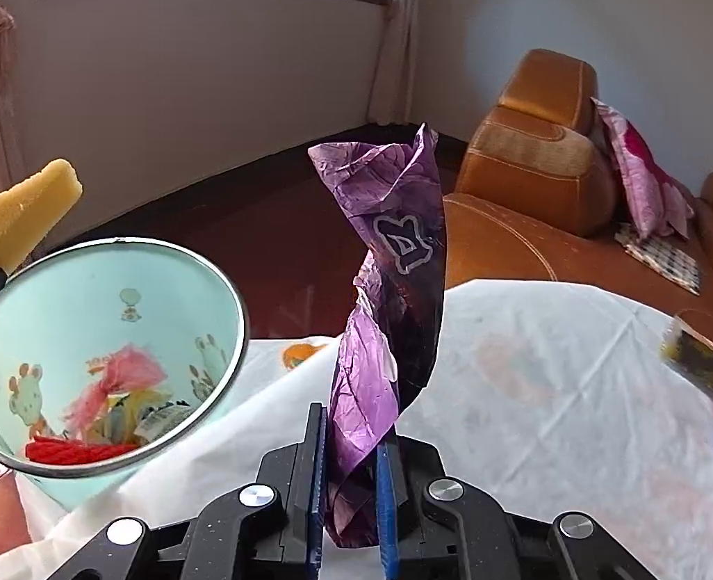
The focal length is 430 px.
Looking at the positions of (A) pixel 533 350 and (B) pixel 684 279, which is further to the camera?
(B) pixel 684 279

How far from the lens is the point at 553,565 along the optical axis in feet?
0.199

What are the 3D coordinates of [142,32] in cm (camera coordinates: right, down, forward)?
(-62.4, -77.3, 99.0)

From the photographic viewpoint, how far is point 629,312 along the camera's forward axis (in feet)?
1.137

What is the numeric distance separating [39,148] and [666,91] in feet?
9.319

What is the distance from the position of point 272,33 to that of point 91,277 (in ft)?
4.991

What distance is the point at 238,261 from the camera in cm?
142.0

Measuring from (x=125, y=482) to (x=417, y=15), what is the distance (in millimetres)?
2564

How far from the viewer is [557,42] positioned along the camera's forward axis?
76.88 inches

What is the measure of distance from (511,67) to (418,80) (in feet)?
1.934

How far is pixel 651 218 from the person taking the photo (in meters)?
1.121

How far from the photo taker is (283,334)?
1.195 meters

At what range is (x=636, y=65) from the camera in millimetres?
1784

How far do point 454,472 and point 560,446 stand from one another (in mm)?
77

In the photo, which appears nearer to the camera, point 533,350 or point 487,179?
point 533,350

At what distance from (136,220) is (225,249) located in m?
0.337

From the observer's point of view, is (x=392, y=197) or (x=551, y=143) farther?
(x=551, y=143)

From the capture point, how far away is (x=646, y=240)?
115.2 cm

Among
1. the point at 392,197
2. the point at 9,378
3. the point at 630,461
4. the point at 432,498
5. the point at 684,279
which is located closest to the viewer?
the point at 432,498

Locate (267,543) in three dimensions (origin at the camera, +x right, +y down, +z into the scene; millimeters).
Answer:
(-16, 46, 67)

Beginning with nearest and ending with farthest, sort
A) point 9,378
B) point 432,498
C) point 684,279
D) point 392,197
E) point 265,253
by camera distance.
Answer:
point 432,498 → point 392,197 → point 9,378 → point 684,279 → point 265,253

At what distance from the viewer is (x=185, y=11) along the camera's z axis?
1.076 meters

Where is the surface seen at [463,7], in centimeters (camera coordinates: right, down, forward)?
(64.5, -166.6, 208.2)
